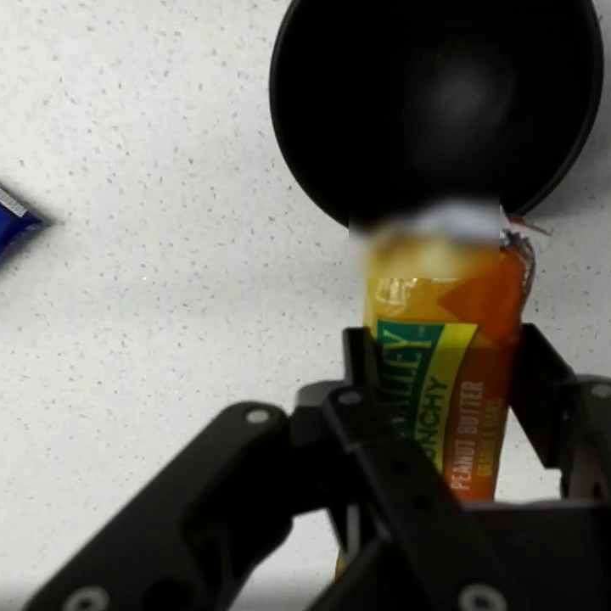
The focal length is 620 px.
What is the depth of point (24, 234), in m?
0.341
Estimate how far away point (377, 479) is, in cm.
9.2
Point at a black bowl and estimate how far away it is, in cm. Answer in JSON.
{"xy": [437, 94], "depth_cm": 26.9}
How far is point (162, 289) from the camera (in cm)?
35.4
